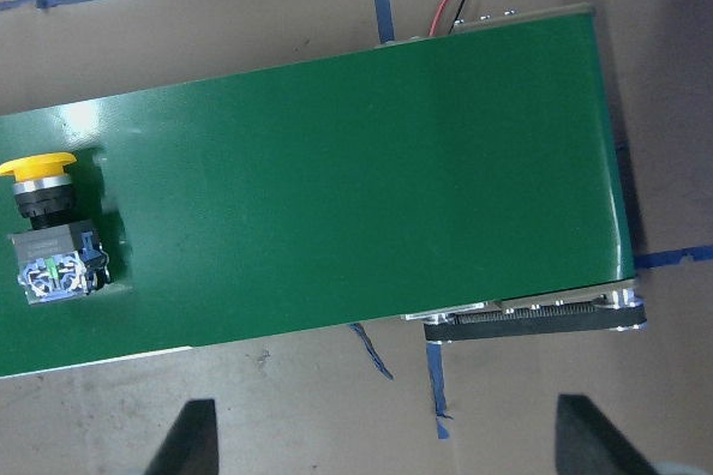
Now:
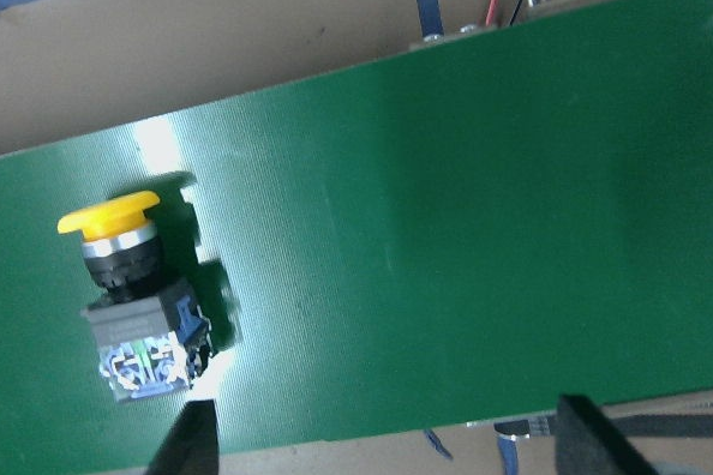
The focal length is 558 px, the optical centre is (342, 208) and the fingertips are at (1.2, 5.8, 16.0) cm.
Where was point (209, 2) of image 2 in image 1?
[220, 15]
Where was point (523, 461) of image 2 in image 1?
[447, 377]
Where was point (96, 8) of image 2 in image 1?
[130, 12]
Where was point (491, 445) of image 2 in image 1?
[422, 362]
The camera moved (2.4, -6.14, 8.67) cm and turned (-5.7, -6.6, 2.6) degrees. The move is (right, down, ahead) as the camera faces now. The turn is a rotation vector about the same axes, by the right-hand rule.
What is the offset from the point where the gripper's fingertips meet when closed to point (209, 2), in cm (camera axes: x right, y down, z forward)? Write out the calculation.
In image 1: (220, 15)
Lens distortion: small
With the camera's turn undone = (220, 15) rotated by (5.7, 6.6, -2.6) degrees = (273, -41)
Disparity in x = 273 - 209 = 64 px
Pixels from centre = 273 - 342 = -69 px
Depth = (focal length × move right - pixels from centre × move ahead) / disparity = (558 × 2.4 - (-69) × 8.67) / 64 = (1339.2 - (-598.23)) / 64 = 1937.43 / 64 = 30.3 cm
Right of the camera = (x - centre x) × depth / focal length = (209 - 342) × 30.3 / 558 = -7.2 cm
Down from the camera = (y - centre y) × depth / focal length = (2 - 208) × 30.3 / 558 = -11.2 cm
Offset = (right, down, depth) - fingertips = (-7.2, -11.2, 30.3) - (1.2, 5.8, 16.0) = (-8.4, -17.0, 14.3) cm
Is that point where the fingertips would close? no
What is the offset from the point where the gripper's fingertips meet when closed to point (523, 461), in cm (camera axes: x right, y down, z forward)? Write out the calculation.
In image 1: (447, 377)
Lens distortion: small
With the camera's turn undone = (447, 377) rotated by (5.7, 6.6, -2.6) degrees = (518, 316)
Disparity in y = 316 - 461 = -145 px
Pixels from centre = 316 - 208 = 108 px
Depth = (focal length × move down - pixels from centre × move ahead) / disparity = (558 × (-6.14) - 108 × 8.67) / (-145) = (-3426.12 - 936.36) / (-145) = -4362.48 / (-145) = 30.1 cm
Right of the camera = (x - centre x) × depth / focal length = (523 - 342) × 30.1 / 558 = 9.8 cm
Down from the camera = (y - centre y) × depth / focal length = (461 - 208) × 30.1 / 558 = 13.6 cm
Offset = (right, down, depth) - fingertips = (9.8, 13.6, 30.1) - (1.2, 5.8, 16.0) = (8.6, 7.8, 14.1) cm
Is that point where the fingertips would close? no
